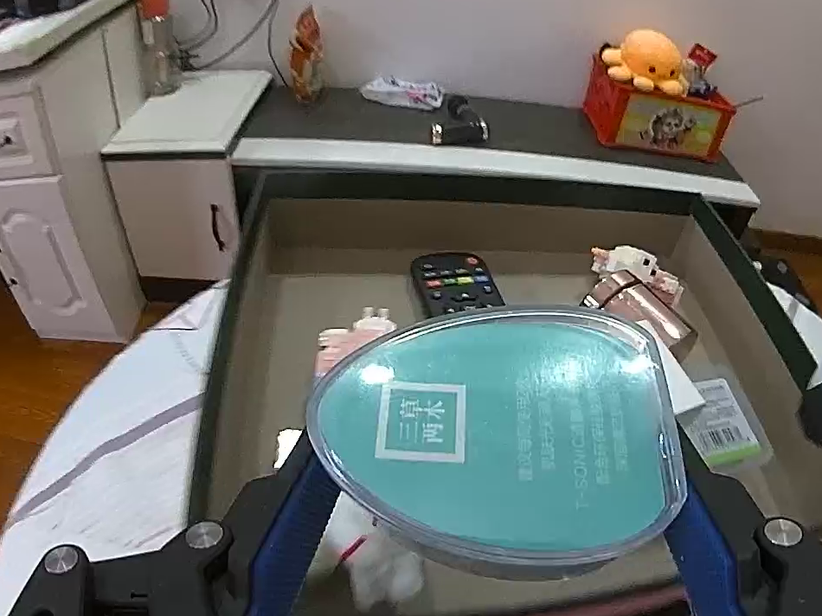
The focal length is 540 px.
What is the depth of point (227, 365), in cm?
20.3
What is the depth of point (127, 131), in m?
0.924
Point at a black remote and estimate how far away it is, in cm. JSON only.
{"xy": [449, 282], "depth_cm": 29.7}
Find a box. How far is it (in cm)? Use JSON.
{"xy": [627, 118], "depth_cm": 116.5}
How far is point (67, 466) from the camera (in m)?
0.186
